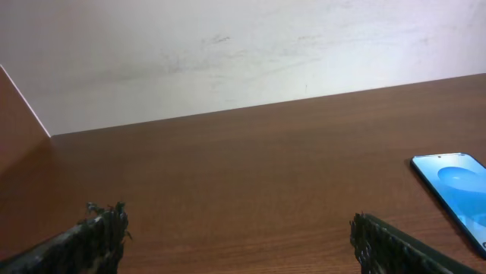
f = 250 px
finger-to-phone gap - 0.355 metres
